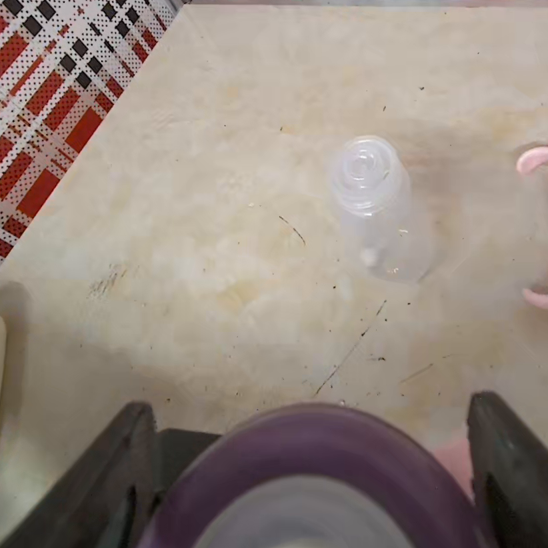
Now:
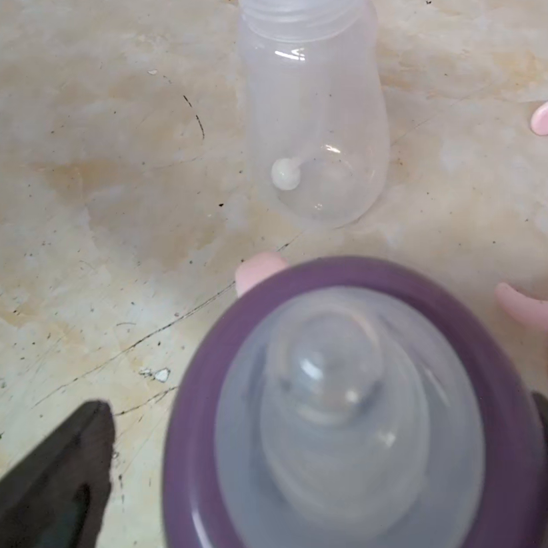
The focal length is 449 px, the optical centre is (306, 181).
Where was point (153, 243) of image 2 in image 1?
[301, 325]
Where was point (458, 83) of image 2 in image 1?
[460, 149]
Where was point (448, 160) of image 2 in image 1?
[469, 210]
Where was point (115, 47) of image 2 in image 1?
[217, 193]
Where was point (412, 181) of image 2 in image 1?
[450, 233]
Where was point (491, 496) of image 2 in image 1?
moved
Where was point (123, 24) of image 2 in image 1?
[214, 173]
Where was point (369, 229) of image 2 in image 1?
[432, 275]
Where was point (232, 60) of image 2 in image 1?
[300, 178]
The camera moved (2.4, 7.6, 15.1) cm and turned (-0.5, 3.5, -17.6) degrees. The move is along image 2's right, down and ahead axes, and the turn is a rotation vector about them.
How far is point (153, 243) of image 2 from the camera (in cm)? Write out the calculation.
Match in image 1: (301, 325)
Lens distortion: small, but non-square pixels can throw off triangulation
Depth by eye ≈ 26.5 cm
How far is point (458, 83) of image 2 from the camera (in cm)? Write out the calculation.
Match in image 1: (460, 149)
Lens distortion: small, but non-square pixels can throw off triangulation
Depth by eye ≈ 32.5 cm
